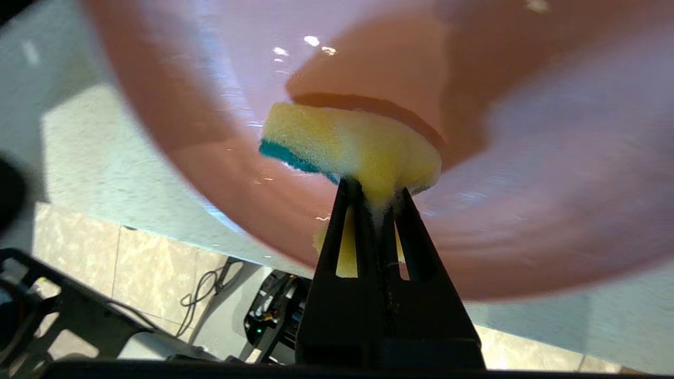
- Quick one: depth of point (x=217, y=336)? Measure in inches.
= 43.4
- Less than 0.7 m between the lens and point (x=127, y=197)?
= yes
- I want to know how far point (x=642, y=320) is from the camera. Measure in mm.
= 322
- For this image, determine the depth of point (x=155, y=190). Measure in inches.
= 14.5
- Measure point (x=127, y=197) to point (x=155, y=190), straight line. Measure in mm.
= 37
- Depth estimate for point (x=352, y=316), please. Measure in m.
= 0.073
